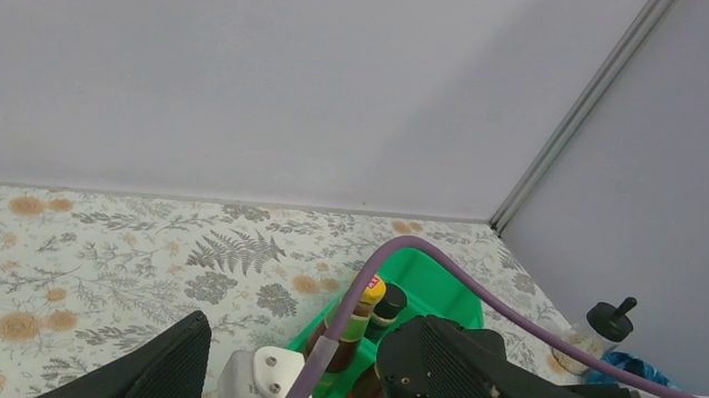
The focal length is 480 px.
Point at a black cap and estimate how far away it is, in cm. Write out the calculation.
Position in the image: (607, 319)
Edge pixels: (610, 305), (617, 341)
Apparent size = √((617 - 610)² + (341 - 305)²) = 37 px
Physical size ≈ 5.4 cm
Depth = focal length × physical size / apparent size = 480 × 5.4 / 37 = 70.1 cm
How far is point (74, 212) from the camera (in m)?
0.644
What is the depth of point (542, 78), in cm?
84.4
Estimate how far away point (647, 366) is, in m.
0.737
